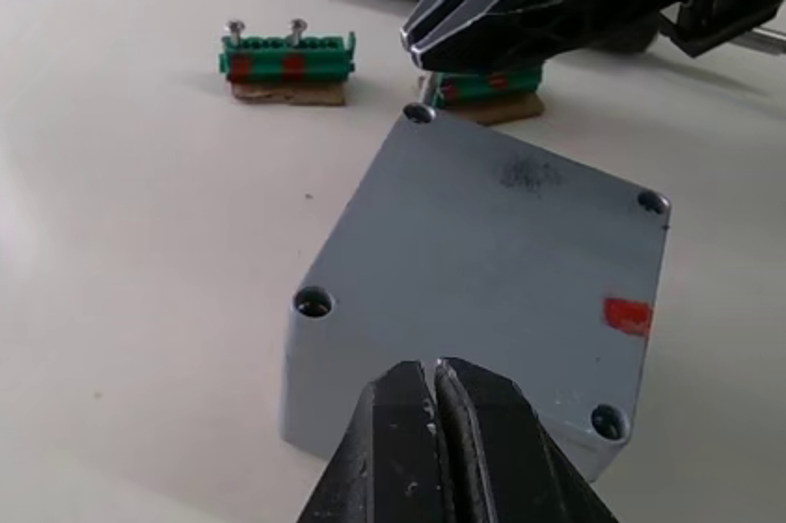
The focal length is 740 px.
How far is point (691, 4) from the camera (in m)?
0.17
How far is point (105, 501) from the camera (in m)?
0.17
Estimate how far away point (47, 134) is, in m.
0.24
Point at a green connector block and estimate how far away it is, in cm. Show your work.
Pixel: (257, 60)
Opposite edges: (220, 63), (352, 57)
Size in the image = sqrt((352 - 220)^2 + (63 - 57)^2) = 132 px
Real size ≈ 4.7 cm
Depth = focal length * real size / size in the image = 740 * 4.7 / 132 = 26.3 cm
